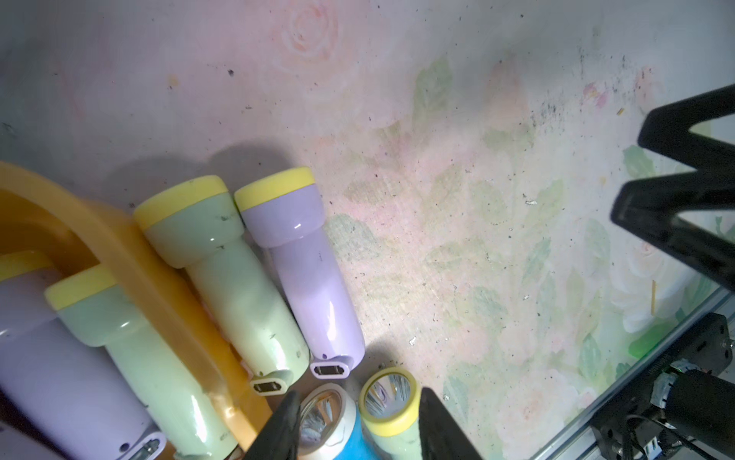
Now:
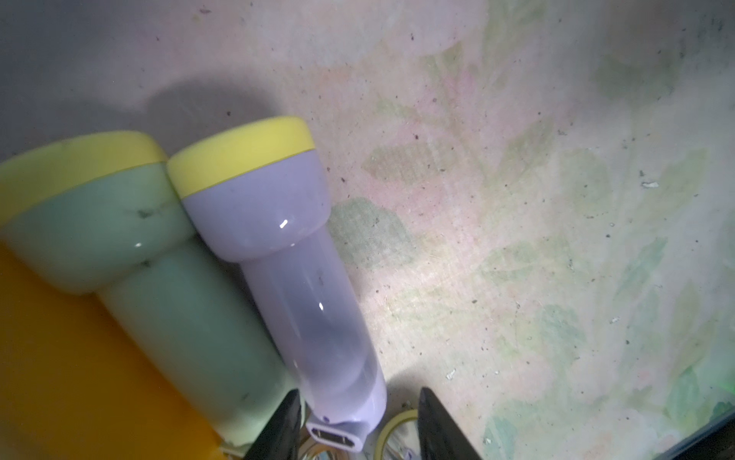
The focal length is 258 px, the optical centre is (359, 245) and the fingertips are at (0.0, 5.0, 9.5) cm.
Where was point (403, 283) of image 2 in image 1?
[374, 271]
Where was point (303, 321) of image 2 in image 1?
[310, 283]
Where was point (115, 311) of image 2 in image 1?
[197, 277]
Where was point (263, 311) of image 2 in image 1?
[283, 280]
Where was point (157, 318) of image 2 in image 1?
[224, 281]
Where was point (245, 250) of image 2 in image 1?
[275, 239]
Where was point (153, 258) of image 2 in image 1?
[226, 244]
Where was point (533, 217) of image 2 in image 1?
[457, 225]
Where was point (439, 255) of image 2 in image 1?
[396, 251]
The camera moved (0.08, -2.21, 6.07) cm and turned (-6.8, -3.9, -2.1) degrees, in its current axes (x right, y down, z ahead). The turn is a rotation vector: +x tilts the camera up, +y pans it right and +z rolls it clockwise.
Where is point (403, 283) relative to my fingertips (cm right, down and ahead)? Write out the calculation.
In image 1: (374, 271)
Lens distortion: small
Without the rotation = (374, 271) rotated by (6.8, 3.9, 2.1) degrees = (391, 241)
Parallax in y = 241 - 283 = -42 px
Pixels from centre = 241 - 245 = -4 px
Depth = (focal length · move down - pixels from centre · move ahead) / parallax = (258 · (-2.21) - (-4) · 6.07) / (-42) = (-570.18 - (-24.28)) / (-42) = -545.9 / (-42) = 13.0 cm
Right of the camera = (x - centre x) · depth / focal length = (403 - 359) · 13.0 / 258 = 2.2 cm
Down from the camera = (y - centre y) · depth / focal length = (283 - 245) · 13.0 / 258 = 1.9 cm
Offset = (right, down, depth) - fingertips = (2.2, 1.9, 13.0) - (0.0, 5.0, 9.5) = (2.2, -3.1, 3.5) cm
Would closing now pinch that exact spot? no
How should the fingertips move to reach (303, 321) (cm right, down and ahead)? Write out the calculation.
In image 1: (310, 283)
Lens distortion: small
Without the rotation = (310, 283) rotated by (6.8, 3.9, 2.1) degrees = (328, 250)
Parallax in y = 250 - 321 = -71 px
Pixels from centre = 250 - 245 = 5 px
Depth = (focal length · move down - pixels from centre · move ahead) / parallax = (258 · (-2.21) - 5 · 6.07) / (-71) = (-570.18 - 30.35) / (-71) = -600.53 / (-71) = 8.5 cm
Right of the camera ≈ -1.8 cm
Down from the camera ≈ 2.3 cm
Offset = (right, down, depth) - fingertips = (-1.8, 2.3, 8.5) - (0.0, 5.0, 9.5) = (-1.8, -2.7, -1.0) cm
Would closing now pinch that exact spot? no
